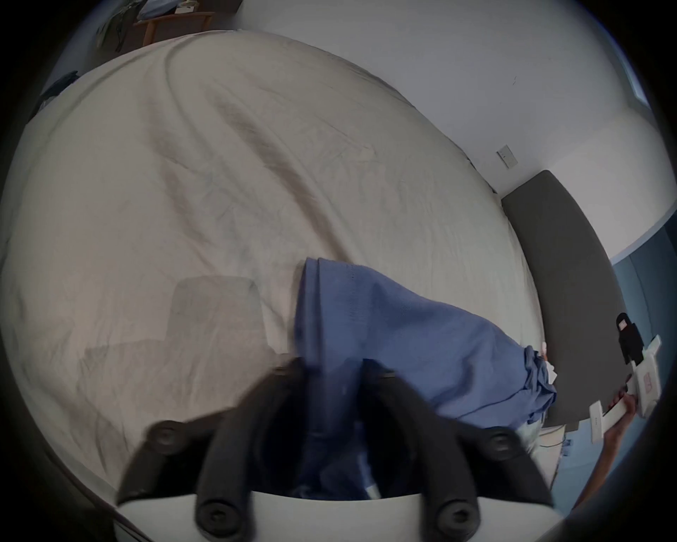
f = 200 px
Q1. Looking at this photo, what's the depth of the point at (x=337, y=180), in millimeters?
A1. 187 millimeters.

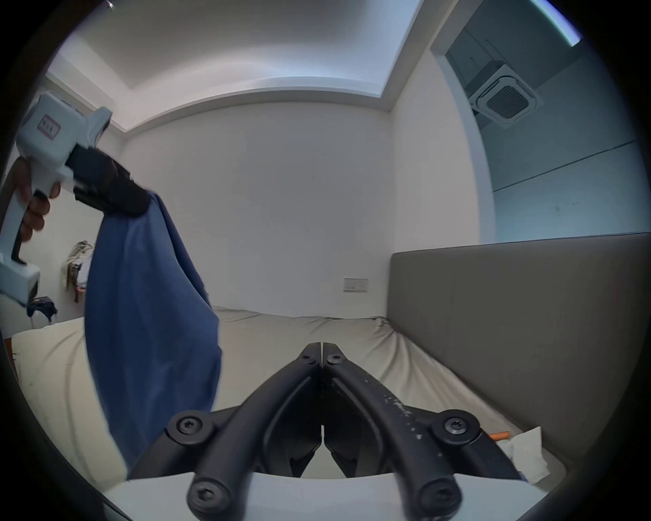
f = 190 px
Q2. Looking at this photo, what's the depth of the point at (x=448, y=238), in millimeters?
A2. 782 millimeters.

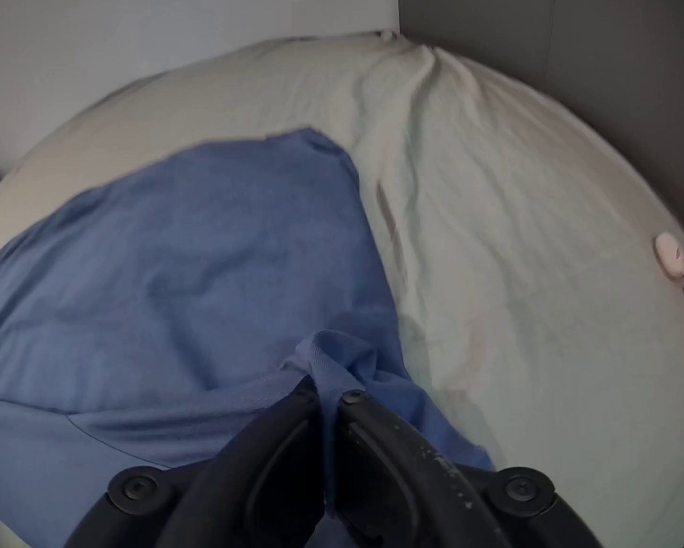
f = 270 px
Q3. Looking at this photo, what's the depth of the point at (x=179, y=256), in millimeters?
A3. 142 millimeters.

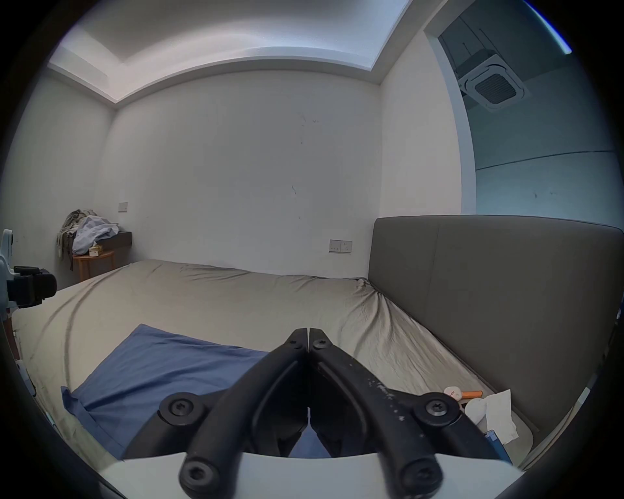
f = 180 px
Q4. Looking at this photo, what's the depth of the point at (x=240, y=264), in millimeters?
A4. 1369 millimeters.

